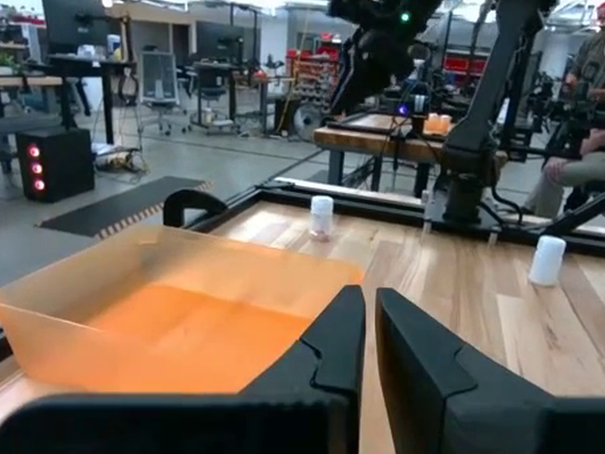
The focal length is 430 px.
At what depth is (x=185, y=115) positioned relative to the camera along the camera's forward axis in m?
5.421

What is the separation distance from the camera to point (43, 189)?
3271mm

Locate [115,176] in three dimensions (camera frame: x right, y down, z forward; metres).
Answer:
(-1.695, -0.456, 4.045)

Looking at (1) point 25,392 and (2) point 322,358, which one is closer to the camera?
(2) point 322,358

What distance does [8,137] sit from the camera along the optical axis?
374.5cm

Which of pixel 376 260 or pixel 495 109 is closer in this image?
pixel 376 260

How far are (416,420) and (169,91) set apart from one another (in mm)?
5287

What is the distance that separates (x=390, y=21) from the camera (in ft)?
1.606

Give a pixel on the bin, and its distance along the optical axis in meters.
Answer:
(158, 318), 0.436 meters

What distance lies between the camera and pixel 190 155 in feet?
14.075

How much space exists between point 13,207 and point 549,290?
3.667 metres

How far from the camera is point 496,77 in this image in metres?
0.651

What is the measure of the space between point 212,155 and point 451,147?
386.9cm

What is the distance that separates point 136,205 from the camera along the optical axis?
3.441 meters

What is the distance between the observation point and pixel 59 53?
11.347 ft

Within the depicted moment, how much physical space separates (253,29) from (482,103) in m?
4.600

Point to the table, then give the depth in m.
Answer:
[491,312], 0.477 m

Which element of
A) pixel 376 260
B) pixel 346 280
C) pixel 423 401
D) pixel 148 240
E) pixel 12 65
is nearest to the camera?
pixel 423 401

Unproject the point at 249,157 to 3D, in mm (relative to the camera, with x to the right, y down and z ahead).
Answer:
(-514, -677, 4302)
